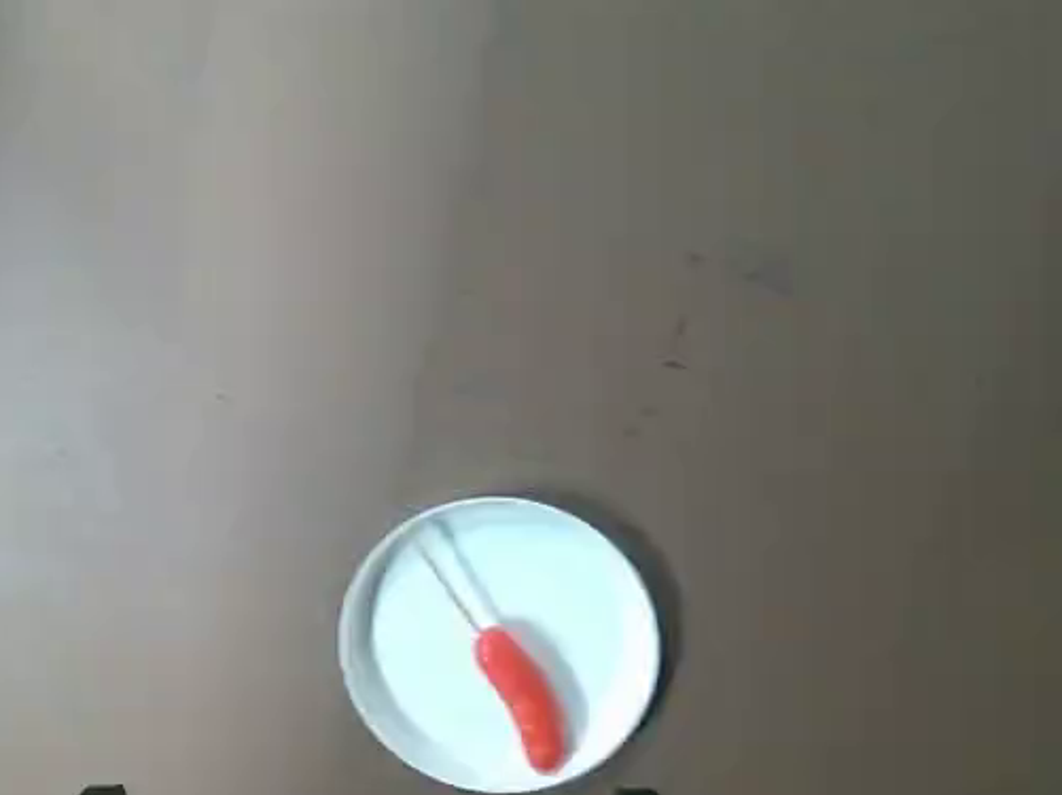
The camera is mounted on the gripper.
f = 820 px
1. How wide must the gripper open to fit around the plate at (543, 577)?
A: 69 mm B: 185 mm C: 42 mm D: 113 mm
B
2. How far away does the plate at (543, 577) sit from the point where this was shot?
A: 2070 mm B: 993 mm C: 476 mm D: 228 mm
C
